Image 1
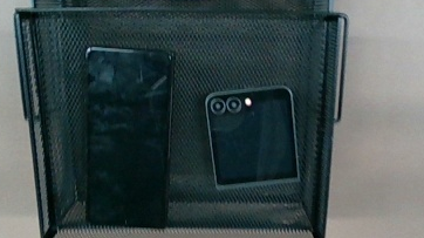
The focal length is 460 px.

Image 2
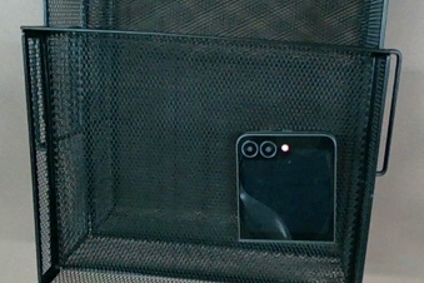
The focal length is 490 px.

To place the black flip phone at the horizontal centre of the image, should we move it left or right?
Left
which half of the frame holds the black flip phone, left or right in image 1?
Left
